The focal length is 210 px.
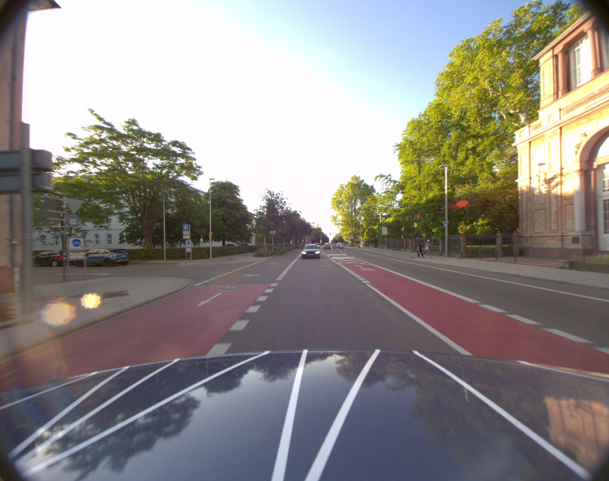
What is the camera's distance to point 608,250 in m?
12.9

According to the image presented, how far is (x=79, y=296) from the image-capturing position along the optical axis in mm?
7568

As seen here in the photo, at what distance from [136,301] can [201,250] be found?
53.3ft

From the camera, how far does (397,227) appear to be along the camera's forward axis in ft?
127

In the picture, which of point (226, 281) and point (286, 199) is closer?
point (226, 281)

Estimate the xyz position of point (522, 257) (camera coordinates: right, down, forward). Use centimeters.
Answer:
(1774, 120, 1751)

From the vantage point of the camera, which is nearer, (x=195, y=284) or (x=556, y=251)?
(x=195, y=284)

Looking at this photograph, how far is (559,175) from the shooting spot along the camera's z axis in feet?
49.5

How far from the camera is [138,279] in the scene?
11748 mm

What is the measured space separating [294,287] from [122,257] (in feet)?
63.0

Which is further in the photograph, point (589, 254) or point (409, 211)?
point (409, 211)

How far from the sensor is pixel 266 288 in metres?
8.17

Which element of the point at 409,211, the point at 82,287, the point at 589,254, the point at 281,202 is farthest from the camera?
the point at 281,202

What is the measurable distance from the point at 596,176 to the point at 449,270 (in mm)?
11200

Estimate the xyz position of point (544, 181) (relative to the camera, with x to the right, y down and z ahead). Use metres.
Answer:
(18.02, -4.61, 16.17)

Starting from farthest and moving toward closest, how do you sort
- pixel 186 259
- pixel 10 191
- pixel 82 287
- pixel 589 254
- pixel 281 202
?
pixel 281 202, pixel 186 259, pixel 589 254, pixel 82 287, pixel 10 191

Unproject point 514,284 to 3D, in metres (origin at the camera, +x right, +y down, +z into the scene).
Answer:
(8.26, 1.65, 8.44)

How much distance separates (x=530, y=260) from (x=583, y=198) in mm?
4734

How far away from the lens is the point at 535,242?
16.8 m

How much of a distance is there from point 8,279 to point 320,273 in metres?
12.0

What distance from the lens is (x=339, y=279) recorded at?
32.3 feet

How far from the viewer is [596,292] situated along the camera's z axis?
6.85 metres

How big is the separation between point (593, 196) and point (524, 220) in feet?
14.6
